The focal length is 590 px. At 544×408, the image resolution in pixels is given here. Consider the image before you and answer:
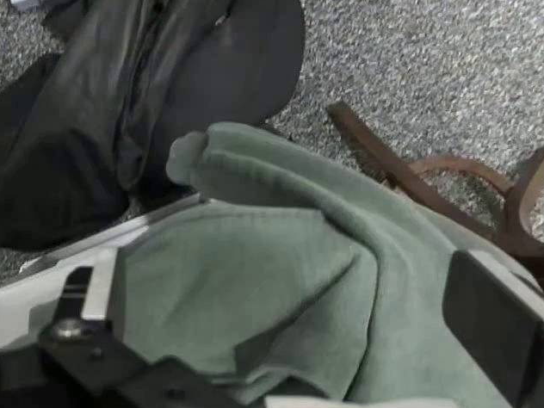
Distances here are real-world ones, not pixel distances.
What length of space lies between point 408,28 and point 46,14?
59.8cm

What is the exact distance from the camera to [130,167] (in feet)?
2.616

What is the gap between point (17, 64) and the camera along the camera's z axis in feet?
3.053

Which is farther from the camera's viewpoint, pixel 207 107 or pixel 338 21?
pixel 338 21

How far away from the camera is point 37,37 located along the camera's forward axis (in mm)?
932

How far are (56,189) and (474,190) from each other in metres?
0.692

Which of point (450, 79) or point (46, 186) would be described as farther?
point (450, 79)

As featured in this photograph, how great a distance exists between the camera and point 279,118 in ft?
3.307

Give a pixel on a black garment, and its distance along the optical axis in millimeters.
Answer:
(143,86), 786 millimeters

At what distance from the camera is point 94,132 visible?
0.751 m

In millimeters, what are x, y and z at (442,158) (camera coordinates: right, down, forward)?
(260, -72, 988)

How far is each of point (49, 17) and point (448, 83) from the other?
2.196 feet

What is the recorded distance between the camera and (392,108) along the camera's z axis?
103.9 cm

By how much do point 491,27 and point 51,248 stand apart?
0.817m

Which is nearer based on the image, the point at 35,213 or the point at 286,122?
the point at 35,213

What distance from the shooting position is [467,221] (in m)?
0.836

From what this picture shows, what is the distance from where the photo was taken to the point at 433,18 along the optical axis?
3.404 feet

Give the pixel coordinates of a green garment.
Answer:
[246,268]

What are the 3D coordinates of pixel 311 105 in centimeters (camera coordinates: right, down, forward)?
(6.2, -16.6, 101.6)
